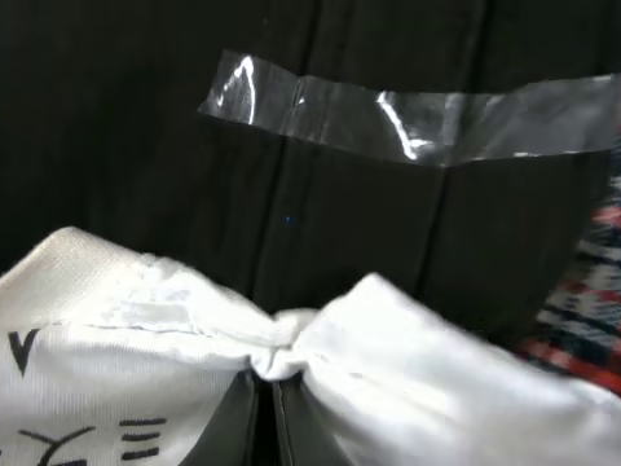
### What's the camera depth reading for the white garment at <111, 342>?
about 10.7 centimeters

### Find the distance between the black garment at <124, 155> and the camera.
about 14.8 centimeters

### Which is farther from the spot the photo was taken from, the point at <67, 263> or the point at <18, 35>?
the point at <18, 35>

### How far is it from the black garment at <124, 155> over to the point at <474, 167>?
about 12.8 centimeters

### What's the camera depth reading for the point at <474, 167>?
about 15.8 centimeters

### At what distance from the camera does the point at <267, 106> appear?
about 15.8 centimeters

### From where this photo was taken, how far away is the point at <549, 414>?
about 10.3 centimeters

